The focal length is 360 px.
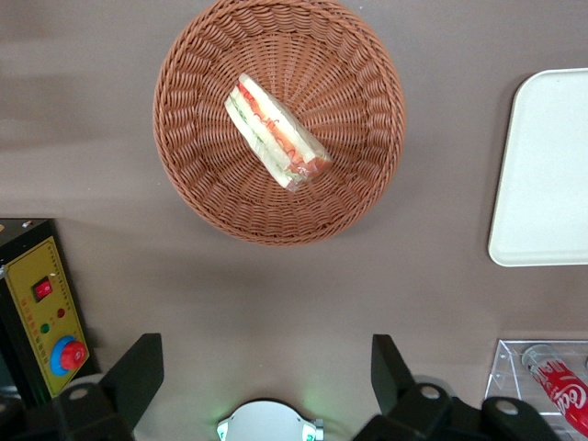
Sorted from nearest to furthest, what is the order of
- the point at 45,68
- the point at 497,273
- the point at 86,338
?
the point at 45,68 < the point at 497,273 < the point at 86,338

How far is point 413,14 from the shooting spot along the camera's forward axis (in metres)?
0.408

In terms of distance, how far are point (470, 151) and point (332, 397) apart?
1.580ft

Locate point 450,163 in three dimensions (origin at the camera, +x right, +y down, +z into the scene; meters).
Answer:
(0.206, -0.083, 0.474)

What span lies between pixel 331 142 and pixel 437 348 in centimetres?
39.5

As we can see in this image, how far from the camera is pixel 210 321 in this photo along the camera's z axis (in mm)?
593

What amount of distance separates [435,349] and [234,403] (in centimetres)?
38.0

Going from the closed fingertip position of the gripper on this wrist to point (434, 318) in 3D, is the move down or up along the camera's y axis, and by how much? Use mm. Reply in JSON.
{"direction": "down", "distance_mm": 98}

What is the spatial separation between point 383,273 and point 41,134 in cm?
52.1

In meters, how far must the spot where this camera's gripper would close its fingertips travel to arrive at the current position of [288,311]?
0.425

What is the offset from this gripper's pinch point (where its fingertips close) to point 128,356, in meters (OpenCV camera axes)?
(-0.047, -0.006, -0.038)

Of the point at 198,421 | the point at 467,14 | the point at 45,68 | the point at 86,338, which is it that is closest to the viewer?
the point at 467,14

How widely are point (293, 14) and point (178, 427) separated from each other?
0.739 m

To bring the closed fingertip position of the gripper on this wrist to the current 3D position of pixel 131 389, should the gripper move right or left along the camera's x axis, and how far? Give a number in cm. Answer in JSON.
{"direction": "left", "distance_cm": 4.4}

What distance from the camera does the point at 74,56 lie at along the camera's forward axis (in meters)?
0.440

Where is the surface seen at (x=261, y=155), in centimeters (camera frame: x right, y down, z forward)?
(-3.7, -7.3, 37.4)

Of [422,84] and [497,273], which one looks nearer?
[422,84]

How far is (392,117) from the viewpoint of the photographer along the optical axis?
397 mm

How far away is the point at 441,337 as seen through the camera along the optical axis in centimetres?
58.9

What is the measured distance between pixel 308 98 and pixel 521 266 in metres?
0.401

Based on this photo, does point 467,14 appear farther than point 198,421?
No

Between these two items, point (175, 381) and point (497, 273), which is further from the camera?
point (175, 381)

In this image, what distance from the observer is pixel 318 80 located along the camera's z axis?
1.390 feet

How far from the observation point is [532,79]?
16.76 inches

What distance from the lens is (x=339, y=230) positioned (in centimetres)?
45.7

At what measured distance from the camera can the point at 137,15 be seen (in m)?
0.419

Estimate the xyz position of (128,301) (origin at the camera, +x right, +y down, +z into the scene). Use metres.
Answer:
(-0.277, 0.126, 0.584)
